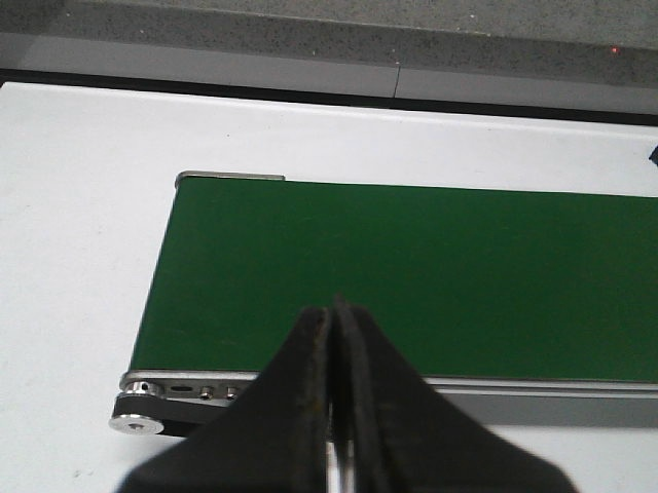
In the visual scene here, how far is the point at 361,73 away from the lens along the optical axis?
524 mm

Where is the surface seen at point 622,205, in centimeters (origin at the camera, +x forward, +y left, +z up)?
(38.4, -22.1, 1.3)

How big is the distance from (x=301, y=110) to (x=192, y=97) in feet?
0.384

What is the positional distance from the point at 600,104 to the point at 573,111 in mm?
28

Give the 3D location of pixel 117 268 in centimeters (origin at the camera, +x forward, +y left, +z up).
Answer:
(39.4, 16.5, -3.5)

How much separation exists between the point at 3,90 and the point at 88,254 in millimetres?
250

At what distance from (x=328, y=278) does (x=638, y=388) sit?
18.9cm

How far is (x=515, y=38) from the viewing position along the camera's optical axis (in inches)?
19.03

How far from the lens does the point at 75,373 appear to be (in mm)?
338

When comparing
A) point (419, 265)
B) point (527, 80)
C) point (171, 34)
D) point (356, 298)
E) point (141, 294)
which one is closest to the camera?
point (356, 298)

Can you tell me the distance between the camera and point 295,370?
0.083 m

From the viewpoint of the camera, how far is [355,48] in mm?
498

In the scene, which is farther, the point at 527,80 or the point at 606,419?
the point at 527,80

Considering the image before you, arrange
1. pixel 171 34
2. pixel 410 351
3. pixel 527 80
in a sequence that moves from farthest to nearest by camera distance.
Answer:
pixel 527 80 → pixel 171 34 → pixel 410 351

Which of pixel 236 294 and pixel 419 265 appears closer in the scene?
pixel 236 294

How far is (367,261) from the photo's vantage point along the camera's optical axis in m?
0.334

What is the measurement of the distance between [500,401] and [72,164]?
0.409 meters

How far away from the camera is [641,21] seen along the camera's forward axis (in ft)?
1.706

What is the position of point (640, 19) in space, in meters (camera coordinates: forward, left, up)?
(0.523, -0.320, 0.211)

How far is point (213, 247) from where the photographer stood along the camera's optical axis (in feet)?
1.095

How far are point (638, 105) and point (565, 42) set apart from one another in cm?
13.5

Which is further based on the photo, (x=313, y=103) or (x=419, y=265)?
(x=313, y=103)

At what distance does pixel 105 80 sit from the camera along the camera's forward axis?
0.540m
